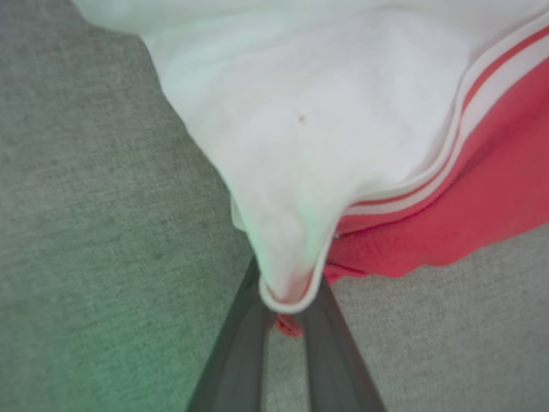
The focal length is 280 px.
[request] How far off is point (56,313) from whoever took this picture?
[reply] About 3.6 inches.
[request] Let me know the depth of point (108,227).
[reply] About 3.6 inches.
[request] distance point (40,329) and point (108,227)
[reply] About 1.6 inches.
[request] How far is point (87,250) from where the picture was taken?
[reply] About 3.6 inches.
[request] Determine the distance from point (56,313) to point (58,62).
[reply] About 3.1 inches.
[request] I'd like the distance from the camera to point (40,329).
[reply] About 3.6 inches.
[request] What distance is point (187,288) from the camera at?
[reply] About 3.8 inches.
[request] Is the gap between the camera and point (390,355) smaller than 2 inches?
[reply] No.
